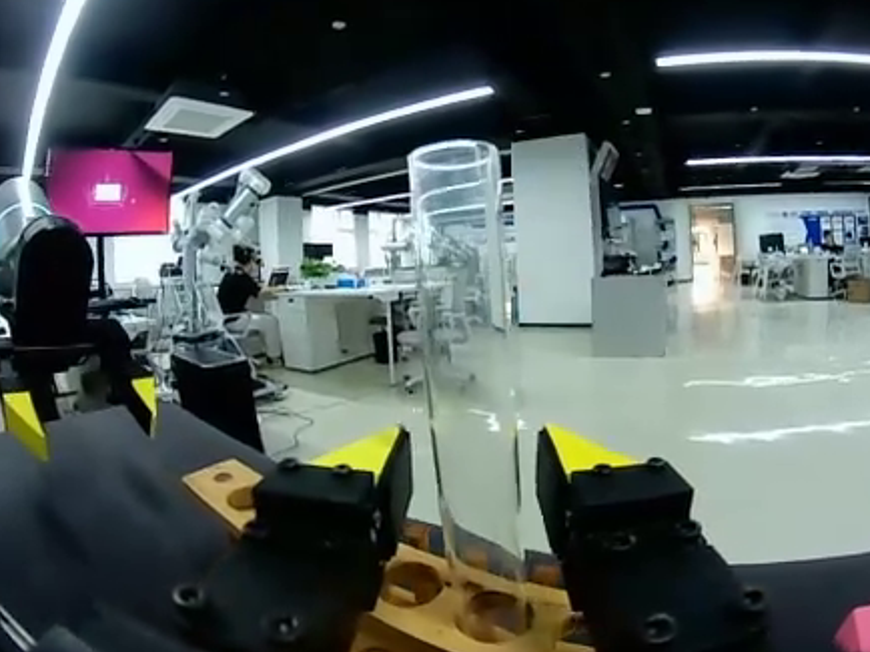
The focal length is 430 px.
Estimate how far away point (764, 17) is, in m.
2.216
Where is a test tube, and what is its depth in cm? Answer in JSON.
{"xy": [456, 175], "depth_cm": 10.0}
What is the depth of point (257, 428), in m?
1.749
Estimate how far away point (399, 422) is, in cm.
242.1
